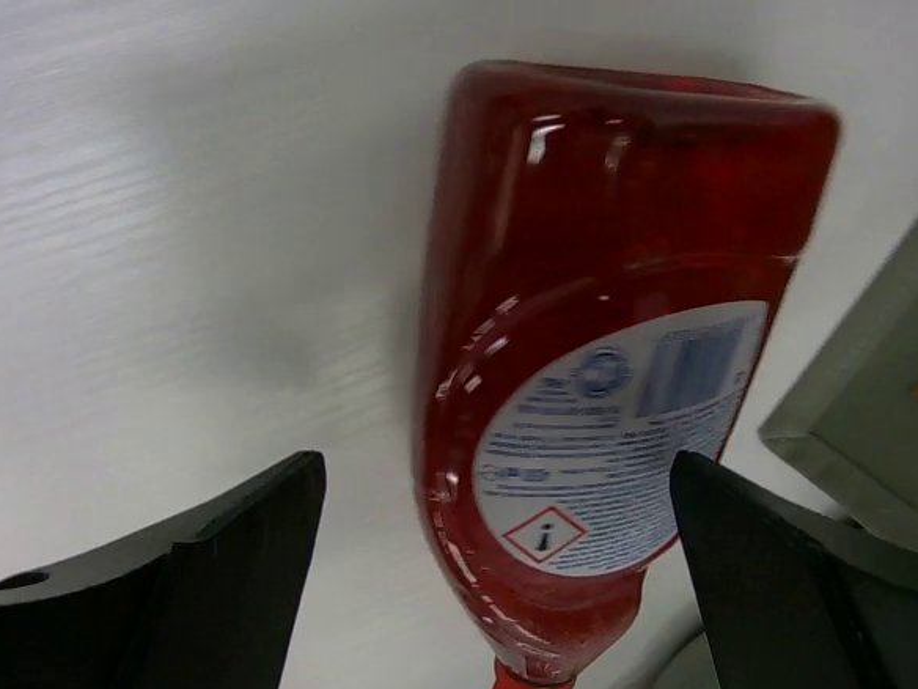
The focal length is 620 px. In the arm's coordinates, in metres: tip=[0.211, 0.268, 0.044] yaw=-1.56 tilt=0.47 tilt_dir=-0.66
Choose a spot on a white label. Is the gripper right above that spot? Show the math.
White label: pixel (574, 456)
Where the gripper would land: (494, 464)
Error right in the image ~ 0.015 m
Error up in the image ~ 0.008 m
Image right, in the arm's axes = (cos(yaw), sin(yaw)) = (cos(-1.56), sin(-1.56)) = (0.011, -1.000)
Image up, in the arm's axes = (-sin(yaw), cos(yaw)) = (1.000, 0.011)
Move = error right * image right + error up * image up = 0.015 * (0.011, -1.000) + 0.008 * (1.000, 0.011) = (0.008, -0.015) m
Target = tip + move = (0.211, 0.268) + (0.008, -0.015) = (0.219, 0.253) m
Distance to move = sqrt(0.008**2 + (-0.015)**2) = 0.017 m
Lined up (within 0.02 m)? 0.017 < 0.02, so yes
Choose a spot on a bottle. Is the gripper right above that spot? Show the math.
Bottle: pixel (623, 216)
Where the gripper would land: (494, 464)
Error right in the image ~ 0.021 m
Error up in the image ~ 0.062 m
Image right, in the arm's axes = (cos(yaw), sin(yaw)) = (cos(-1.56), sin(-1.56)) = (0.011, -1.000)
Image up, in the arm's axes = (-sin(yaw), cos(yaw)) = (1.000, 0.011)
Move = error right * image right + error up * image up = 0.021 * (0.011, -1.000) + 0.062 * (1.000, 0.011) = (0.062, -0.020) m
Target = tip + move = (0.211, 0.268) + (0.062, -0.020) = (0.273, 0.248) m
Distance to move = sqrt(0.062**2 + (-0.020)**2) = 0.065 m
Lined up (within 0.02 m)? 0.065 >= 0.02, so no
